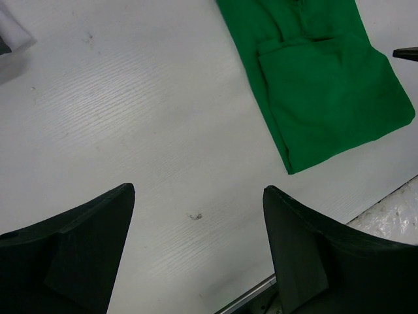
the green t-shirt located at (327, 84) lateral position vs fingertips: 17.9 cm to the right
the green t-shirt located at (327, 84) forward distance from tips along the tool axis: 23.8 cm
